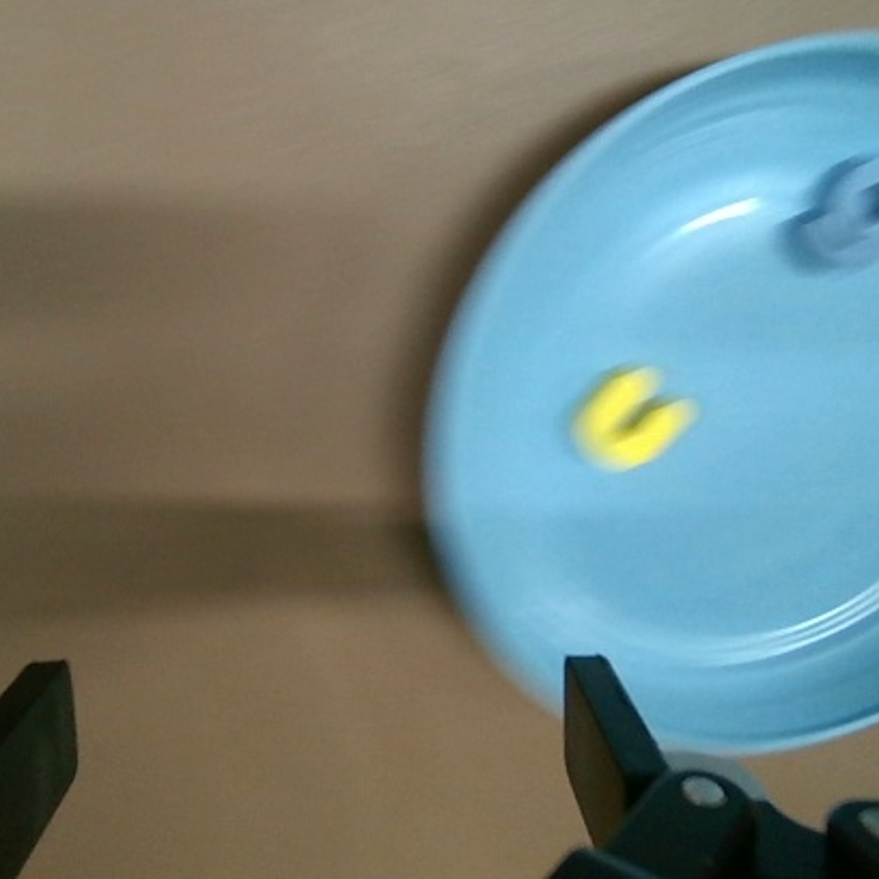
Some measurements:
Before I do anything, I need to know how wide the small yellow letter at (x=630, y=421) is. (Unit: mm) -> Close to 27 mm.
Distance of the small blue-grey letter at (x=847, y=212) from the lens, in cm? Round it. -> I'd say 22 cm.
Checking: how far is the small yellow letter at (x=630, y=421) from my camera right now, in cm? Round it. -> It's roughly 23 cm from the lens.
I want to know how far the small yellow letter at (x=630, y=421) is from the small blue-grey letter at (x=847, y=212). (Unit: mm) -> Around 79 mm, point to point.
